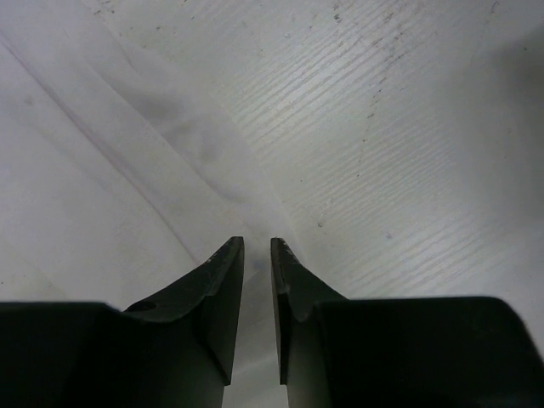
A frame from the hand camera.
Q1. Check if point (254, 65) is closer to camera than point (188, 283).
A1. No

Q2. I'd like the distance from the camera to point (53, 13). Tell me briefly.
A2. It's 16.5cm away.

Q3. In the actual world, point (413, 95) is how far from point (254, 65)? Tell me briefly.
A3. approx 7.8cm

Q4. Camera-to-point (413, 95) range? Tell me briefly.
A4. Depth: 15.7cm.

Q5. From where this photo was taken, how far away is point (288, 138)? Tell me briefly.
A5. 16.2cm.

